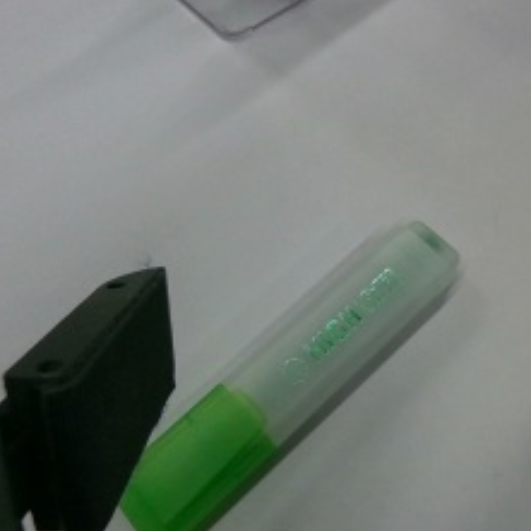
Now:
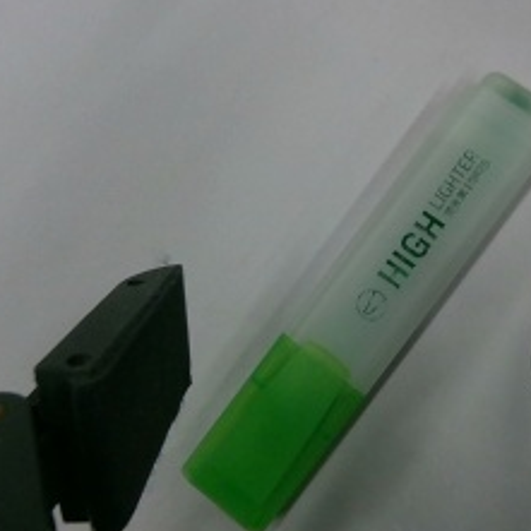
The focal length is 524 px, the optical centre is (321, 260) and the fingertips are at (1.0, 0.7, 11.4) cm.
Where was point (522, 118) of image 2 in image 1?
[431, 254]
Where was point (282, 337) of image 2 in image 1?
[218, 386]
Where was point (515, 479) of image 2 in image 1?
out of view
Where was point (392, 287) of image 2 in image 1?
[313, 359]
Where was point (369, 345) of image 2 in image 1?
[287, 402]
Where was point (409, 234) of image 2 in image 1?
[333, 322]
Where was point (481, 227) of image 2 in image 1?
[392, 326]
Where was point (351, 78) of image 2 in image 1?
[313, 208]
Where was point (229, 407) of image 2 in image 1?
[160, 438]
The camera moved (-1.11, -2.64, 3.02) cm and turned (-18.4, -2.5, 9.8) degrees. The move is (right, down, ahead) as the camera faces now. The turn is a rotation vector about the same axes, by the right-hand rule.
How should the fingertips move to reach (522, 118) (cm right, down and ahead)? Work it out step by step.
Match in image 1: (431, 254)
Lens distortion: small
Corrected for the turn = (431, 254) rotated by (18.4, 2.5, -9.8) degrees = (445, 56)
Parallax in x = 445 - 522 = -77 px
Pixels from centre = 445 - 321 = 124 px
Depth = (focal length * move right - pixels from centre * move ahead) / parallax = (524 * (-1.11) - 124 * 3.02) / (-77) = (-581.64 - 374.48) / (-77) = -956.12 / (-77) = 12.4 cm
Right of the camera = (x - centre x) * depth / focal length = (522 - 321) * 12.4 / 524 = 4.8 cm
Down from the camera = (y - centre y) * depth / focal length = (118 - 260) * 12.4 / 524 = -3.4 cm
Offset = (right, down, depth) - fingertips = (4.8, -3.4, 12.4) - (1.0, 0.7, 11.4) = (3.8, -4.1, 1.0) cm
If I closed now, would that point be between the fingertips? no
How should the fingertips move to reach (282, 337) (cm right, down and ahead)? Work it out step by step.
Match in image 1: (218, 386)
Lens distortion: small
Corrected for the turn = (218, 386) rotated by (18.4, 2.5, -9.8) degrees = (252, 229)
Parallax in y = 229 - 337 = -108 px
Pixels from centre = 229 - 260 = -31 px
Depth = (focal length * move down - pixels from centre * move ahead) / parallax = (524 * (-2.64) - (-31) * 3.02) / (-108) = (-1383.36 - (-93.62)) / (-108) = -1289.74 / (-108) = 11.9 cm
Right of the camera = (x - centre x) * depth / focal length = (282 - 321) * 11.9 / 524 = -0.9 cm
Down from the camera = (y - centre y) * depth / focal length = (337 - 260) * 11.9 / 524 = 1.7 cm
Offset = (right, down, depth) - fingertips = (-0.9, 1.7, 11.9) - (1.0, 0.7, 11.4) = (-1.9, 1.0, 0.5) cm
If I closed now, would that point be between the fingertips? maybe
